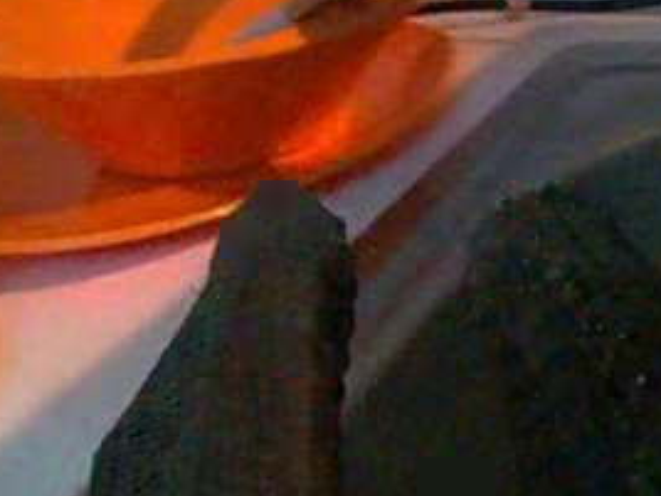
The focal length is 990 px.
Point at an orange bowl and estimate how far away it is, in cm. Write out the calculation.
Position in the image: (154, 112)
Edges: (1, 99), (399, 15)
Span in the image = √((399 - 1)² + (99 - 15)²) = 407 px
True span ≈ 12.0 cm
Distance = focal length × true span / span in the image = 990 × 12.0 / 407 = 29.2 cm
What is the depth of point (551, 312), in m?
0.079
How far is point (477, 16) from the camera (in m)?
0.462
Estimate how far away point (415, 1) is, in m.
0.299
